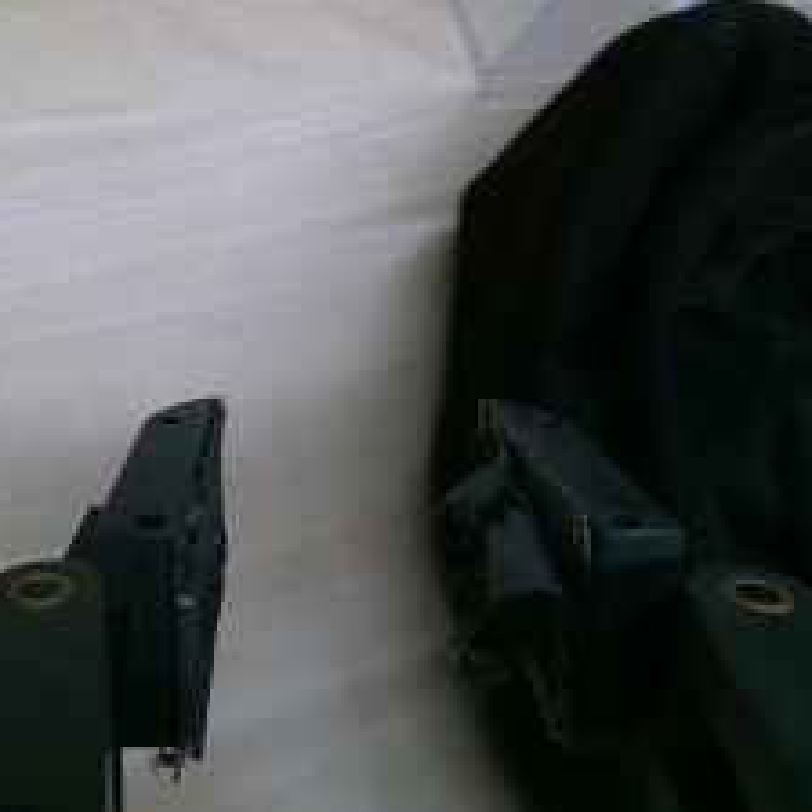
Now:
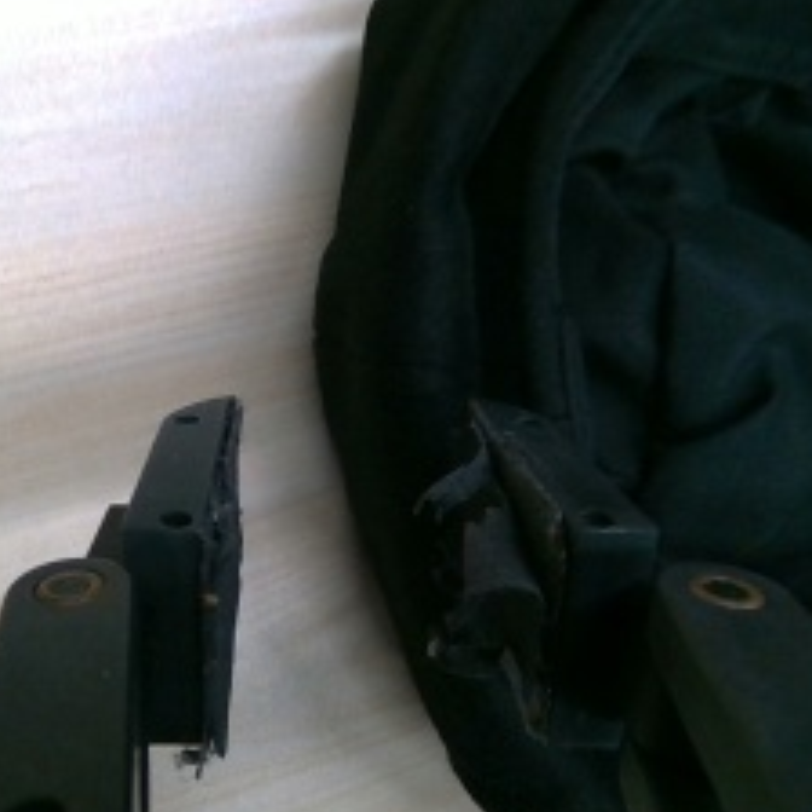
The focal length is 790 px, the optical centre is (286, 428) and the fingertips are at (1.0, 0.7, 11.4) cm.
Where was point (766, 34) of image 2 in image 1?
out of view
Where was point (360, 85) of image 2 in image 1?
[459, 257]
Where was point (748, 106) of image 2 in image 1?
out of view
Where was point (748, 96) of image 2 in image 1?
out of view
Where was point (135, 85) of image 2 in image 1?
[248, 273]
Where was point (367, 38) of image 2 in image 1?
[462, 218]
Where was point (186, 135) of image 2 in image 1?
[297, 315]
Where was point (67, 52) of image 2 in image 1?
[187, 249]
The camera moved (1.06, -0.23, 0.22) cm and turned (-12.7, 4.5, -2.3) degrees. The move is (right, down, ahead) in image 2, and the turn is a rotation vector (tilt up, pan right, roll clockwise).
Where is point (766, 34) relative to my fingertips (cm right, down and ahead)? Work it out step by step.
Match in image 1: out of view, so can't triangulate
Estimated depth: about 17.5 cm
Right of the camera: about 10.8 cm
Down from the camera: about -8.8 cm
Offset = (right, down, depth) - fingertips = (10.8, -8.8, 17.5) - (1.0, 0.7, 11.4) = (9.8, -9.5, 6.1) cm
Between the fingers? no
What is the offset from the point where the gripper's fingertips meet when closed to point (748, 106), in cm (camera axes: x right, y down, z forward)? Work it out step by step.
Match in image 1: out of view, so can't triangulate
Estimated depth: about 17.8 cm
Right of the camera = (x - centre x) * depth / focal length = (748 - 286) * 17.8 / 790 = 10.4 cm
Down from the camera = (y - centre y) * depth / focal length = (106 - 428) * 17.8 / 790 = -7.3 cm
Offset = (right, down, depth) - fingertips = (10.4, -7.3, 17.8) - (1.0, 0.7, 11.4) = (9.4, -8.0, 6.4) cm
Between the fingers? no
